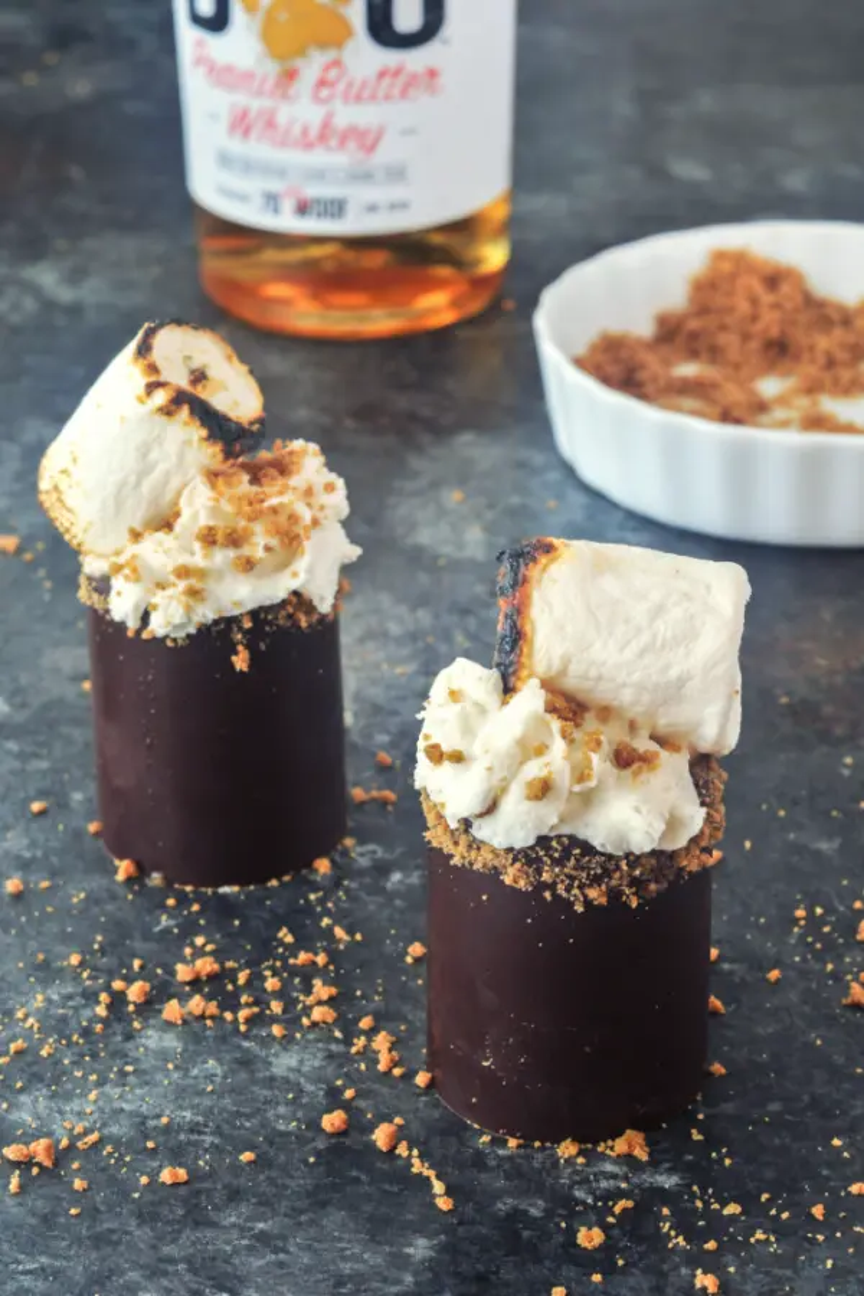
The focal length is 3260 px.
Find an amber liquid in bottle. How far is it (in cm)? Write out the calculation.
Location: (354, 274)
Opposite edges: (202, 280), (504, 268)
Size in pixels = sqrt((504 - 202)**2 + (280 - 268)**2) = 302 px
True size ~ 7.1 cm
Depth = focal length * true size / size in pixels = 3260 * 7.1 / 302 = 76.6 cm
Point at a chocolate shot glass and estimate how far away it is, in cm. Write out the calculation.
Location: (569, 982)
Opposite edges: (509, 1135), (702, 763)
Size in pixels = sqrt((702 - 509)**2 + (1135 - 763)**2) = 419 px
True size ~ 6.0 cm
Depth = focal length * true size / size in pixels = 3260 * 6.0 / 419 = 46.7 cm
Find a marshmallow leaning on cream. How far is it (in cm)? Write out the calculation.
Location: (628, 634)
Opposite edges: (501, 582), (740, 680)
Size in pixels = sqrt((740 - 501)**2 + (680 - 582)**2) = 258 px
True size ~ 3.6 cm
Depth = focal length * true size / size in pixels = 3260 * 3.6 / 258 = 45.5 cm
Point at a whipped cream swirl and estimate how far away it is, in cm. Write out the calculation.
Location: (550, 768)
Opposite edges: (424, 727), (703, 817)
Size in pixels = sqrt((703 - 424)**2 + (817 - 727)**2) = 293 px
True size ~ 4.1 cm
Depth = focal length * true size / size in pixels = 3260 * 4.1 / 293 = 45.6 cm
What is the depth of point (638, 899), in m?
0.461
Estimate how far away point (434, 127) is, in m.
0.711
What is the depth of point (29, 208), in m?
0.867
